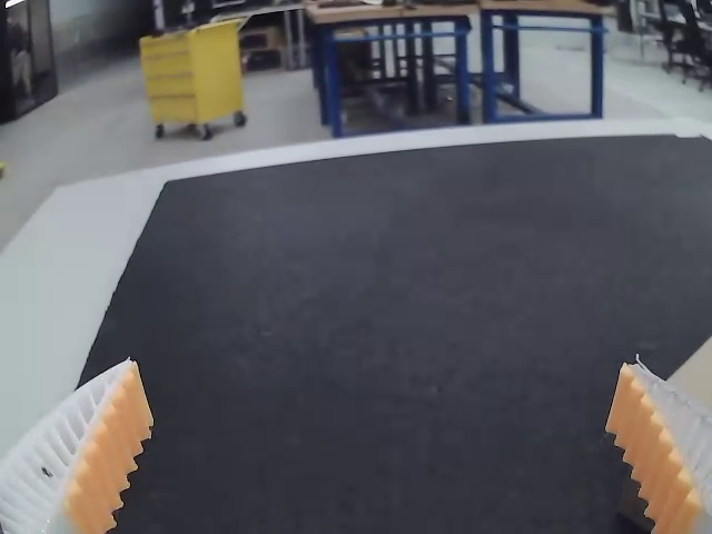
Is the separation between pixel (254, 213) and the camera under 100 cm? yes
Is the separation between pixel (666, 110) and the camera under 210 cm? no
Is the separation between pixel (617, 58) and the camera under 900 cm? yes
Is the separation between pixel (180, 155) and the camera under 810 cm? yes
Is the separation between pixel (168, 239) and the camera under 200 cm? yes
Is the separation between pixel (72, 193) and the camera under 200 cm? yes
